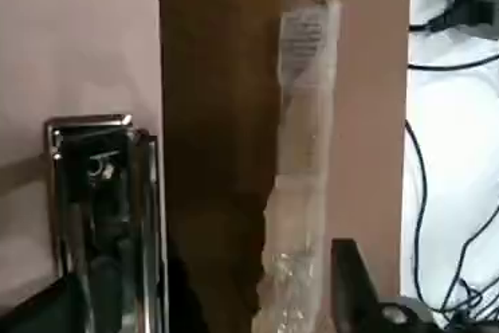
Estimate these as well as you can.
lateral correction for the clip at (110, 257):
left
